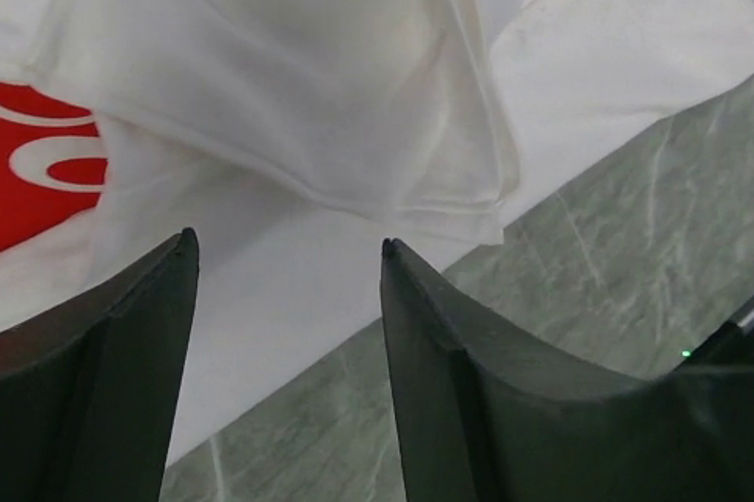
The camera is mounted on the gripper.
**Looking at this frame, should the TCP go left to align with the white fabric near (342, 25)? Return a boolean.**
false

**If the gripper moves 20cm in the direction it points, is it still short of the white fabric near (342, 25), or not? Return a boolean.**
false

